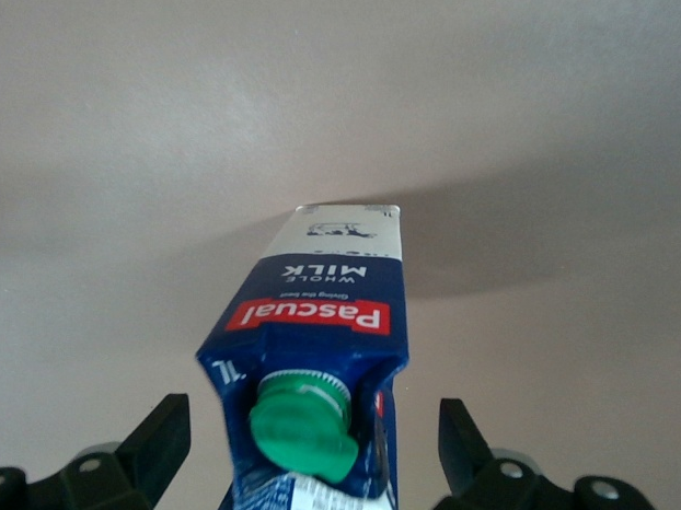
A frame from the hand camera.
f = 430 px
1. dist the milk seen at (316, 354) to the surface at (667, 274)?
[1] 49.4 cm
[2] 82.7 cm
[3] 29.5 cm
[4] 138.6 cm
3
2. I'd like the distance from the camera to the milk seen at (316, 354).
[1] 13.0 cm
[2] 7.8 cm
1
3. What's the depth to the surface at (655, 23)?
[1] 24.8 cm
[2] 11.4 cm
1
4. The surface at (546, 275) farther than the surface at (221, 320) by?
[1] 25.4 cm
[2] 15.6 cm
2
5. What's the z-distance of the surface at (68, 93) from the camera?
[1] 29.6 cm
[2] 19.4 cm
1
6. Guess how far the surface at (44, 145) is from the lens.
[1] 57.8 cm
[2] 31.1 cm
2
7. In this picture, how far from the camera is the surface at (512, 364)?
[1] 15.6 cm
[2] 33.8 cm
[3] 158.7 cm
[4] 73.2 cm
2
